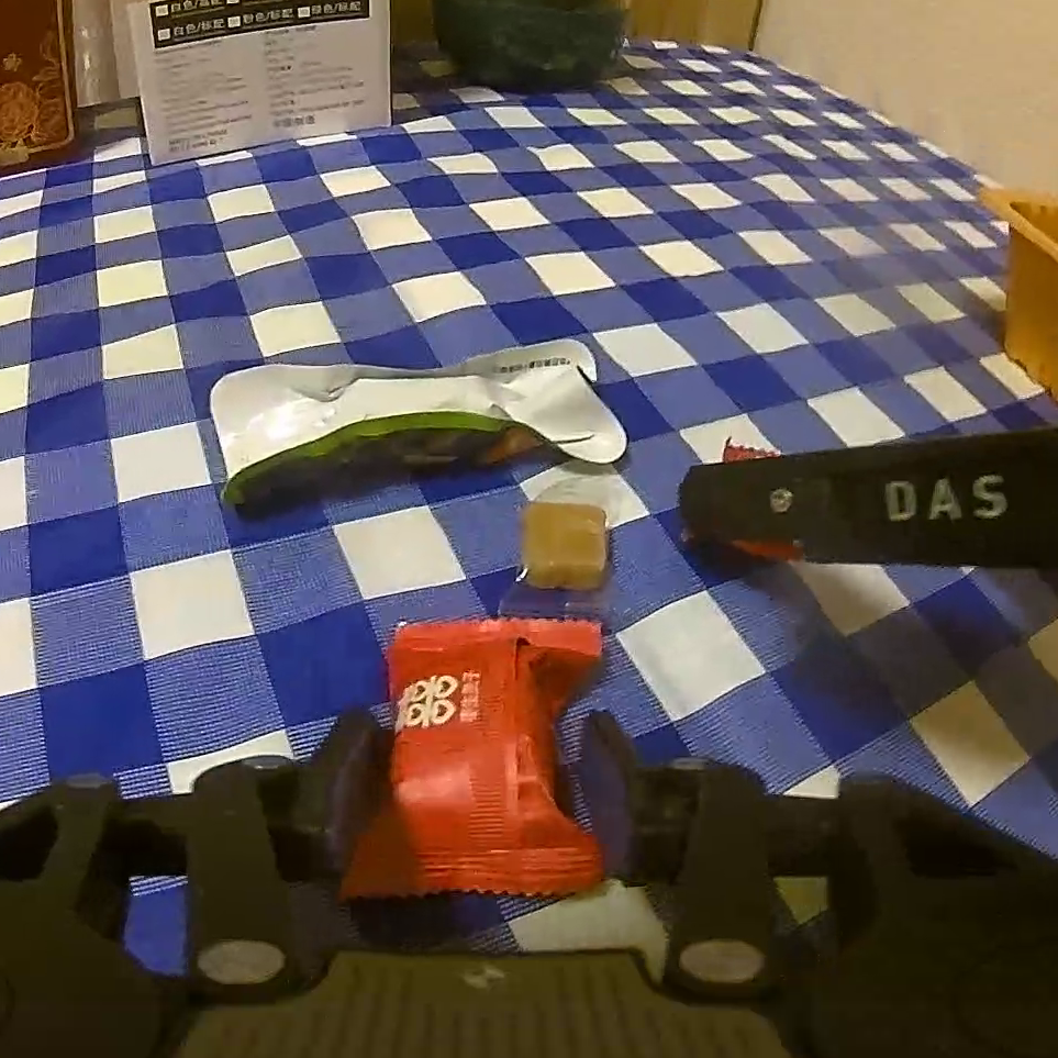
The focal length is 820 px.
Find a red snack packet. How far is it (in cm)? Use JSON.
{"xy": [470, 812], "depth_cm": 13.2}
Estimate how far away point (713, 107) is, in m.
0.483
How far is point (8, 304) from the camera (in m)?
0.276
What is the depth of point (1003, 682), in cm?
18.6
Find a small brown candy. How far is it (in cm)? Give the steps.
Location: (561, 534)
Endpoints: (564, 502), (564, 588)
Span in pixels = 588 − 502 = 86 px
True span ≈ 2.2 cm
Depth = focal length × true span / span in pixels = 820 × 2.2 / 86 = 21.0 cm
